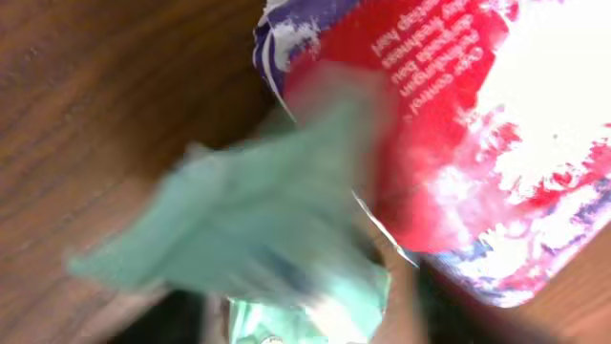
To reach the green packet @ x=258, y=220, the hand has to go left.
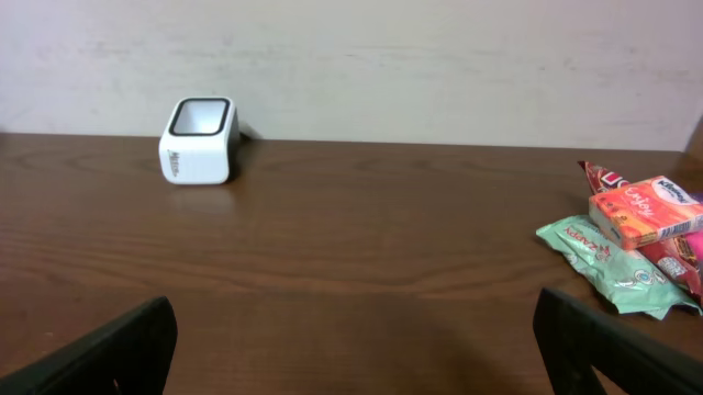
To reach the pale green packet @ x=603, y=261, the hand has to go right.
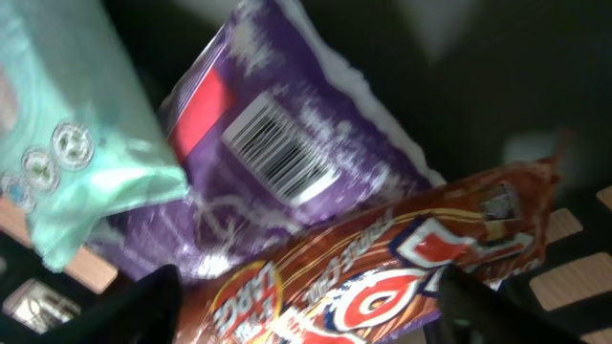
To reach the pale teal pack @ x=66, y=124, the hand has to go left.
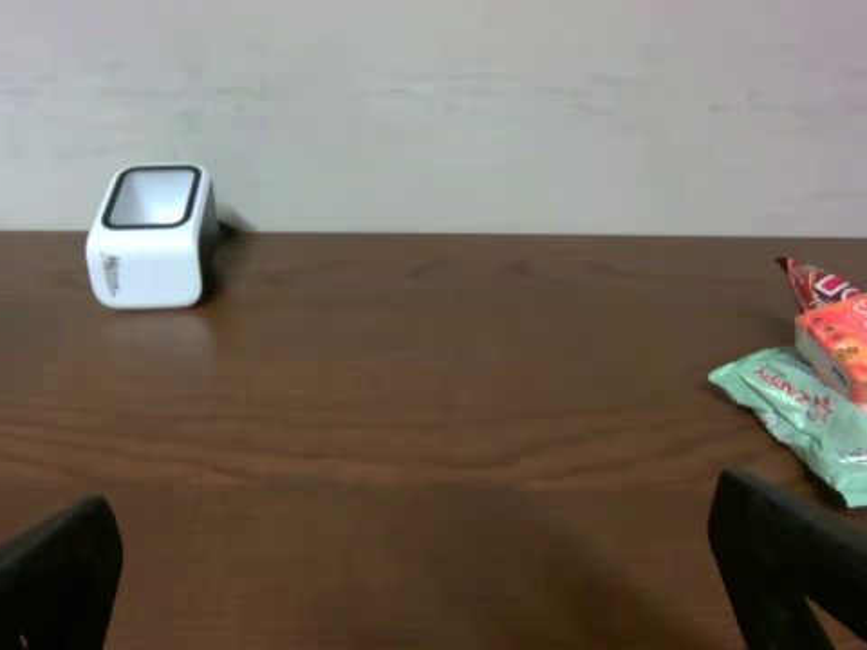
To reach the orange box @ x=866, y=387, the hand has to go right.
